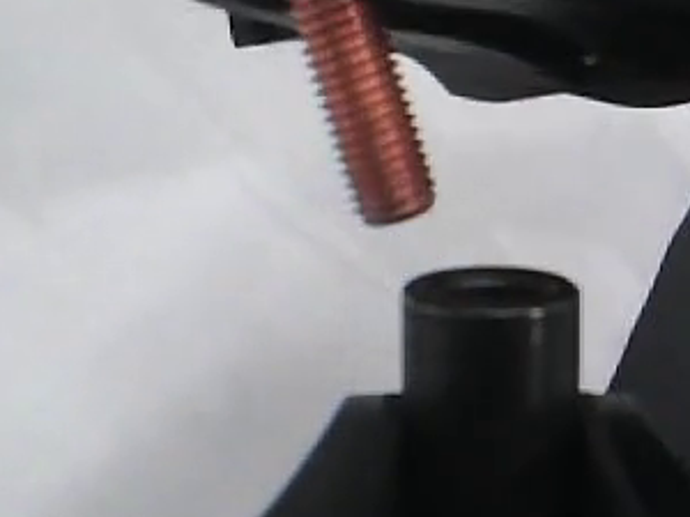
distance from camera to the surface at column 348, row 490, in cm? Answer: Roughly 10 cm.
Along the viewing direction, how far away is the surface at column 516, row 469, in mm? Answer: Roughly 100 mm.
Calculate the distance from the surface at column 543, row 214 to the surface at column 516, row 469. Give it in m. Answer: Roughly 0.42 m.
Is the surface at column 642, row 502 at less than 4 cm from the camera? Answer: No.
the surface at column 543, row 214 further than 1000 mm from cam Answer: No.
